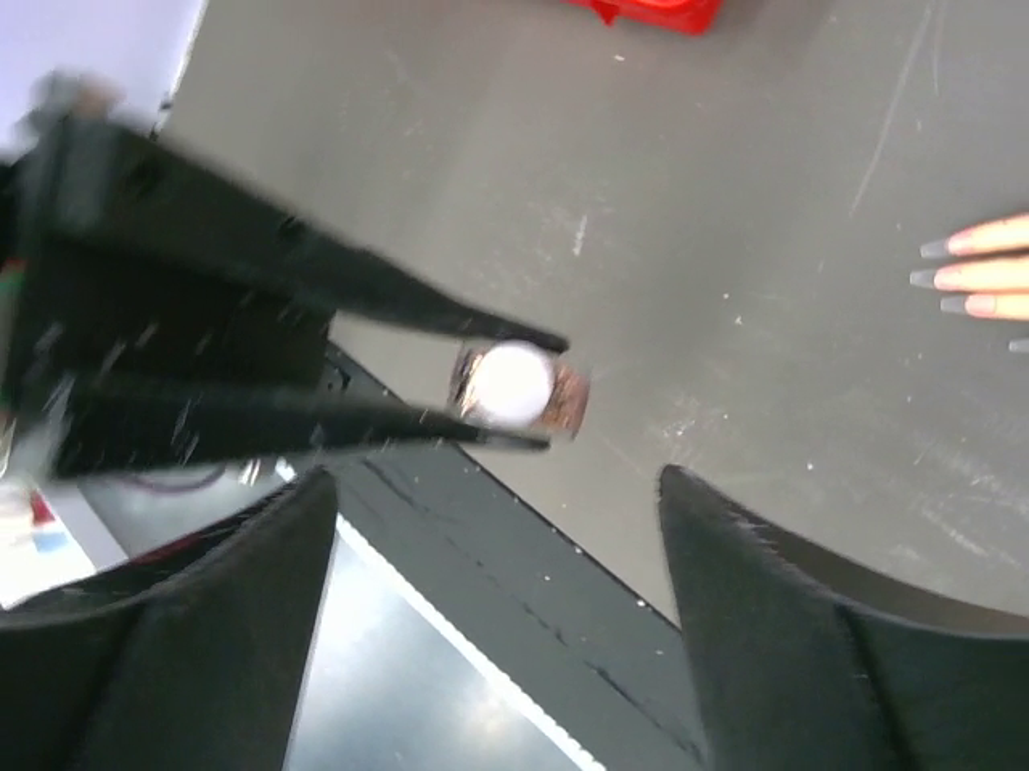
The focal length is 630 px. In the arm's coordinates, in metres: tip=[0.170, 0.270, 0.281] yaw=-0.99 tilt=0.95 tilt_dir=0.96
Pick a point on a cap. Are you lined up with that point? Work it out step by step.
Cap: pixel (515, 383)
Going straight down, the gripper lands at: (703, 418)
Error right in the picture ≈ 0.004 m
Error up in the picture ≈ 0.022 m
Picture right, in the arm's axes = (cos(yaw), sin(yaw)) = (cos(-0.99), sin(-0.99)) = (0.549, -0.836)
Picture up, in the arm's axes = (-sin(yaw), cos(yaw)) = (0.836, 0.549)
Move = error right · picture right + error up · picture up = 0.004 · (0.549, -0.836) + 0.022 · (0.836, 0.549) = (0.021, 0.009) m
Target = tip + move = (0.170, 0.270) + (0.021, 0.009) = (0.191, 0.279) m
Distance to move = √(0.021² + 0.009²) = 0.023 m
Lined up (within 0.02 m)? 0.023 ≥ 0.02, so no
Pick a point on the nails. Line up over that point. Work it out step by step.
Nails: pixel (930, 277)
Going straight down, the gripper lands at: (703, 418)
Error right in the picture ≈ 0.119 m
Error up in the picture ≈ 0.080 m
Picture right, in the arm's axes = (cos(yaw), sin(yaw)) = (cos(-0.99), sin(-0.99)) = (0.549, -0.836)
Picture up, in the arm's axes = (-sin(yaw), cos(yaw)) = (0.836, 0.549)
Move = error right · picture right + error up · picture up = 0.119 · (0.549, -0.836) + 0.080 · (0.836, 0.549) = (0.132, -0.056) m
Target = tip + move = (0.170, 0.270) + (0.132, -0.056) = (0.302, 0.214) m
Distance to move = √(0.132² + (-0.056)²) = 0.143 m
Already lined up (within 0.02 m)? 0.143 ≥ 0.02, so no
